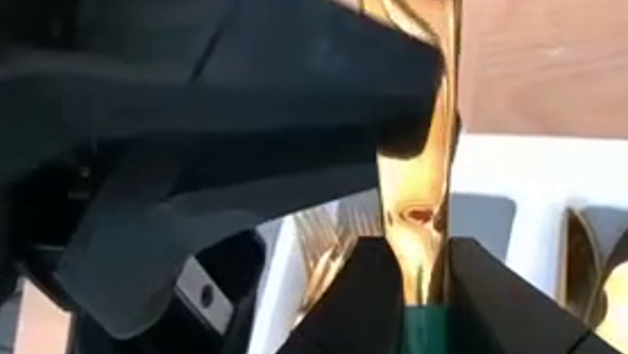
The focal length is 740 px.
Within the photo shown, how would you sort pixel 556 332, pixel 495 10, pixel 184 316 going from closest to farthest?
pixel 556 332
pixel 184 316
pixel 495 10

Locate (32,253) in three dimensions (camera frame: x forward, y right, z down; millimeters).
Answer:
(152, -56, 15)

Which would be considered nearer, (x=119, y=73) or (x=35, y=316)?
(x=119, y=73)

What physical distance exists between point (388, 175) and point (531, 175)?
17.0 cm

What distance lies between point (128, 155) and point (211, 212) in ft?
0.067

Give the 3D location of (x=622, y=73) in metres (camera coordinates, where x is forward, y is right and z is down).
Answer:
(0.262, 0.114, -0.038)

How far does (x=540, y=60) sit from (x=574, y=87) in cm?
1.9

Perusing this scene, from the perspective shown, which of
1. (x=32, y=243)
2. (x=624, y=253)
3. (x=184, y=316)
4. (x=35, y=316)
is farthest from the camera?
(x=35, y=316)

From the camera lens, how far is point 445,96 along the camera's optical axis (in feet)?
0.359

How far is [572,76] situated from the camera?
27.6cm

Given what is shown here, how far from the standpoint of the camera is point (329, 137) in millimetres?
120

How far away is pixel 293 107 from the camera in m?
0.109

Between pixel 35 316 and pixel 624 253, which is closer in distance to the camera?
pixel 624 253

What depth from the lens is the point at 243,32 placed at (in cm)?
11.2

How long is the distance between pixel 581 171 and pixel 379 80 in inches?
6.35

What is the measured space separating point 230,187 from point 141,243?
2.4 centimetres

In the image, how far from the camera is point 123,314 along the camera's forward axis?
0.152m

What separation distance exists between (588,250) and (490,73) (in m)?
0.086

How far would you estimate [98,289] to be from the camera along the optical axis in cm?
14.6

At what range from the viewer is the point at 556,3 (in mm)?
283

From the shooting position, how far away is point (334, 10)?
111mm

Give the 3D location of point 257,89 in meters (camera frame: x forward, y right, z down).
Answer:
(0.108, -0.008, -0.013)
